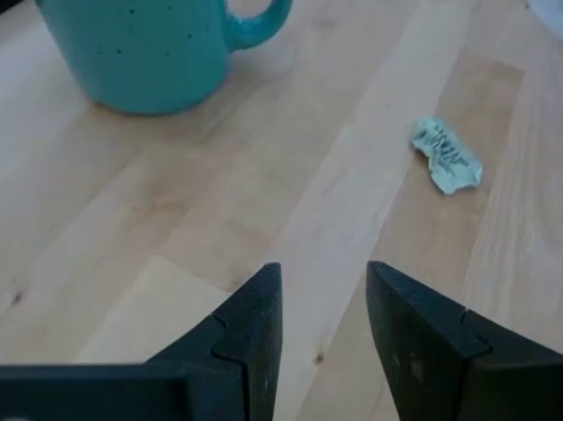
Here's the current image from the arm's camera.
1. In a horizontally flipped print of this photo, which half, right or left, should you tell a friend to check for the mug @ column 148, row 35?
Right.
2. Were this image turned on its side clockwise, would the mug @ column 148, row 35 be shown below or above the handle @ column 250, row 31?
Above.
